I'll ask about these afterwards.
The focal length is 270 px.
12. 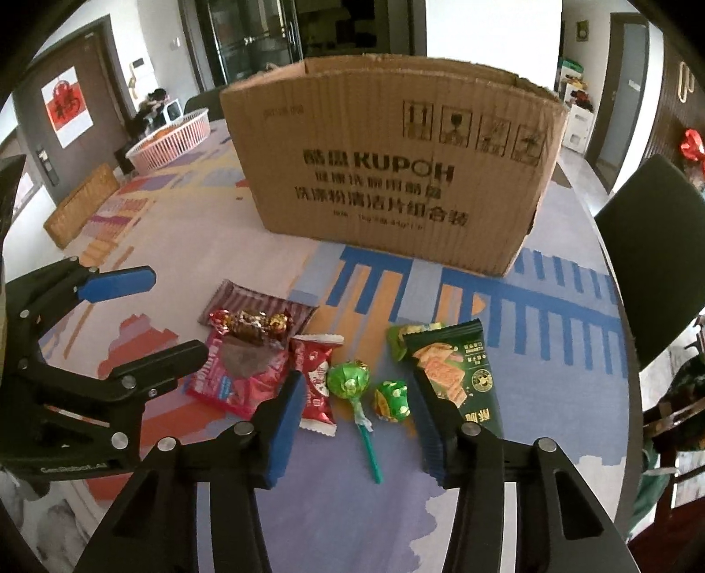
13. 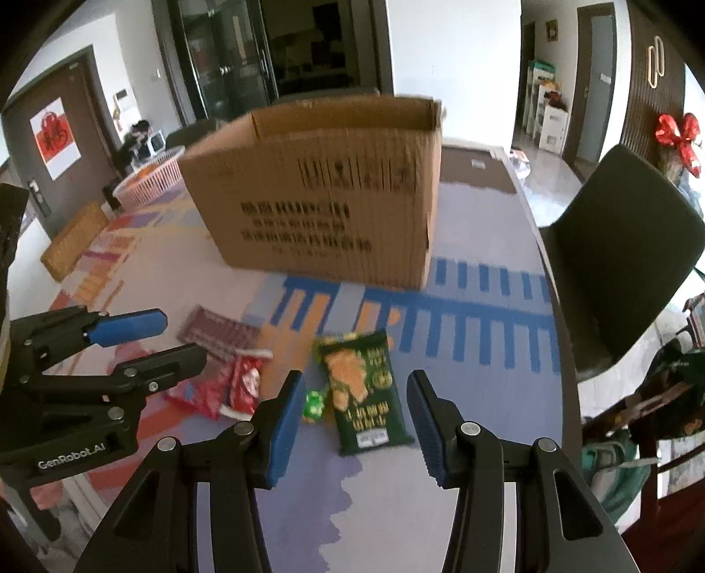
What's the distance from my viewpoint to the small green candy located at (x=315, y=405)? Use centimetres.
17.7 cm.
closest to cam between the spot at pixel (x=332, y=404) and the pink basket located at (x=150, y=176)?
The spot at pixel (x=332, y=404).
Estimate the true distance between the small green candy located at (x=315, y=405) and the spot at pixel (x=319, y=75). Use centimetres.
358.7 cm.
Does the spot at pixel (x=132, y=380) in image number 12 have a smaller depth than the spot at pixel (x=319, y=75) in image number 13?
Yes.
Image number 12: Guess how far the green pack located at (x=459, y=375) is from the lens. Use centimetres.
14.6 cm.
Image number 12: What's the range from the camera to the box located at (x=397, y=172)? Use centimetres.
15.8 cm.
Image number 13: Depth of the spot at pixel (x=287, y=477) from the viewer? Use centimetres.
16.2 cm.
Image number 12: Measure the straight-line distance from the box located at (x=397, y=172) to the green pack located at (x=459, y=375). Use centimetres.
13.0 cm.
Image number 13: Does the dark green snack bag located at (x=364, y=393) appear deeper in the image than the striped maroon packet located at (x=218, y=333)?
No.
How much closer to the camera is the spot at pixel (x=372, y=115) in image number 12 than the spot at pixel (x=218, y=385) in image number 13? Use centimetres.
6.9 cm.
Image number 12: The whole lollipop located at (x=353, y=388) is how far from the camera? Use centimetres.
14.6 cm.
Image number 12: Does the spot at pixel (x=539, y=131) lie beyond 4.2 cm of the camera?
Yes.
